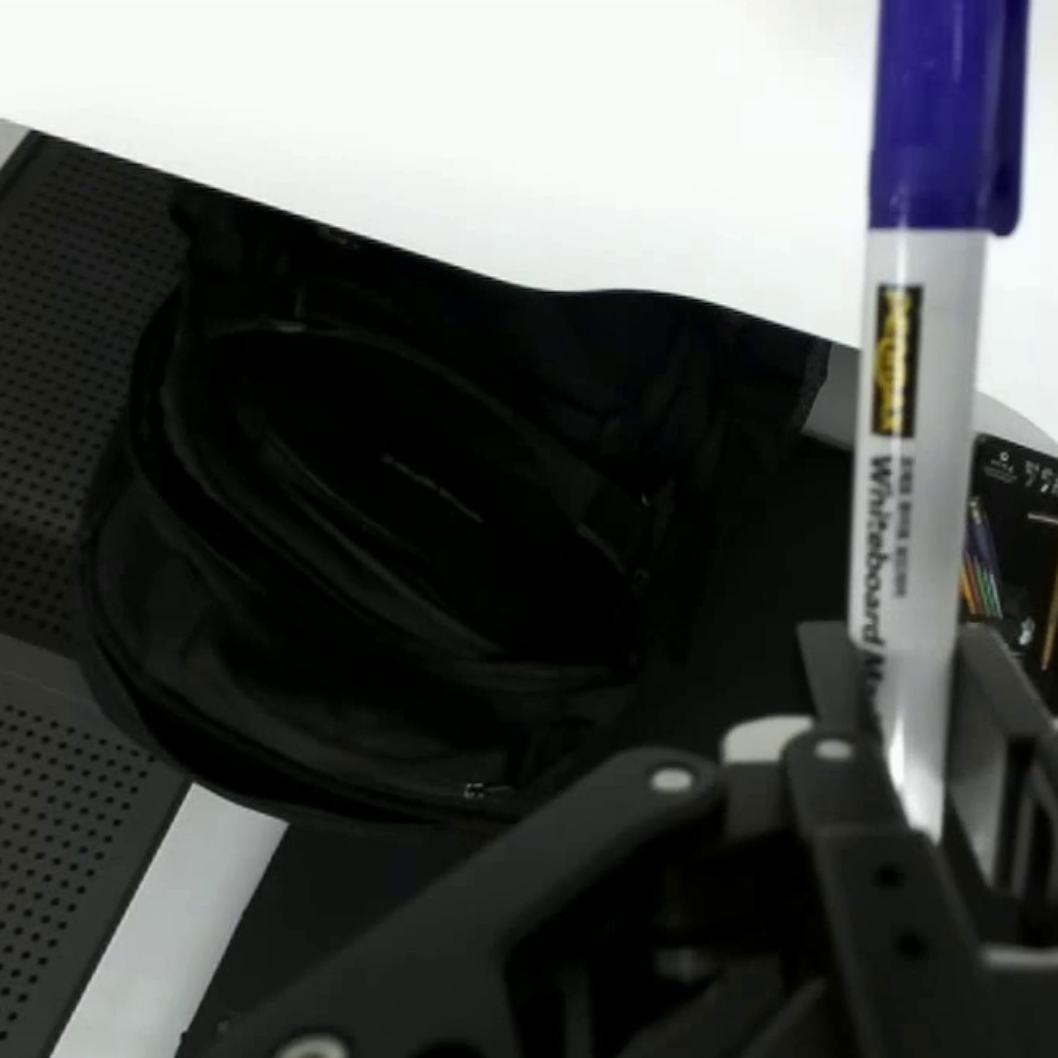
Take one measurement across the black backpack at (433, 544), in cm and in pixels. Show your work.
True size ~ 31.9 cm
Edges: (98, 468), (688, 603)
Apparent size = sqrt((688 - 98)**2 + (603 - 468)**2) = 605 px
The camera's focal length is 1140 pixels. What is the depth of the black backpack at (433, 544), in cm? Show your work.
Depth = focal length * true size / apparent size = 1140 * 31.9 / 605 = 60.1 cm
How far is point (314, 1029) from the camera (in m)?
0.086
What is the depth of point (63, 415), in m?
0.743
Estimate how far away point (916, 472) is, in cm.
14.7
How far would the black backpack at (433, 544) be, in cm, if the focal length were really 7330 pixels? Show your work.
Depth = focal length * true size / apparent size = 7330 * 31.9 / 605 = 386.5 cm
